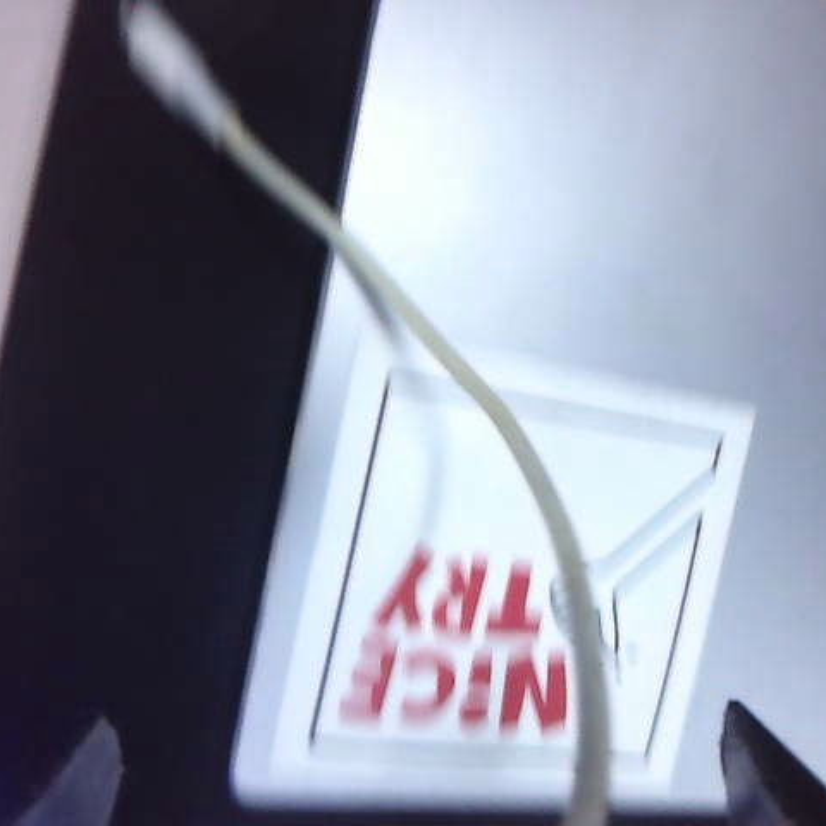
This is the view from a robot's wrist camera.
**If the plug at (154,42) gets towed away from the middle of the image, which side goes first, left or right?**
Left.

**Would pushing the laptop lid at (713,226) away from the plug at (154,42) send it rightward in this image?**
Yes.

**If the robot turns its camera a little to the left, does the laptop lid at (713,226) move toward the middle of the view?**
No.

